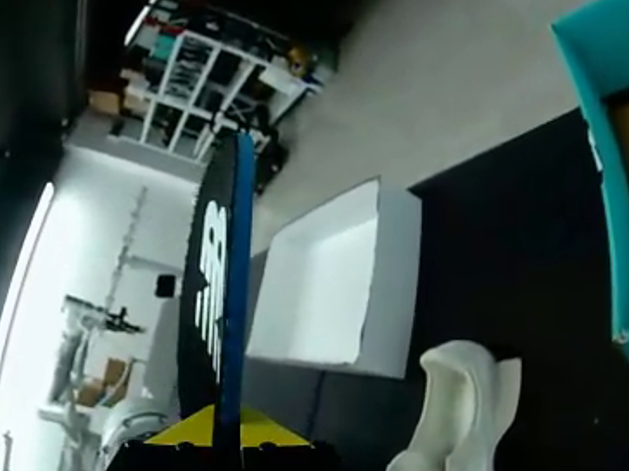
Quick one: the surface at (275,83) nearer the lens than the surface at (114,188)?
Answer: Yes.
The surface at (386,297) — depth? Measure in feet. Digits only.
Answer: 1.7
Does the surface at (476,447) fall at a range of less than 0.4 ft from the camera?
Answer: No.
